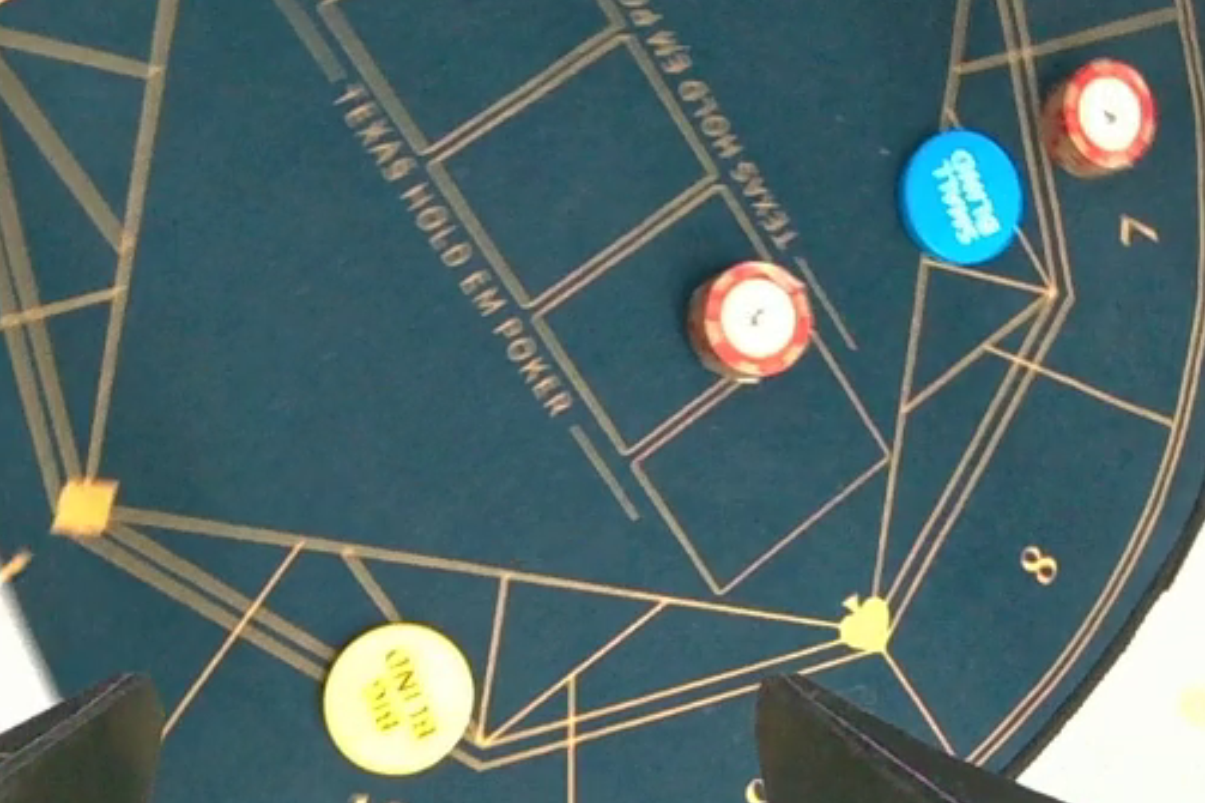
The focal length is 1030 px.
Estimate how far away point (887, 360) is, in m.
0.40
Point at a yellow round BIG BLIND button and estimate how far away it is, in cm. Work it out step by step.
Location: (398, 686)
Edge pixels: (400, 624), (400, 775)
Span in the image = 775 − 624 = 151 px
Actual span ≈ 5.2 cm
Depth = focal length × actual span / span in the image = 1030 × 5.2 / 151 = 35.5 cm
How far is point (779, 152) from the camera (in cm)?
38.3
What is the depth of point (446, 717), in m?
0.36
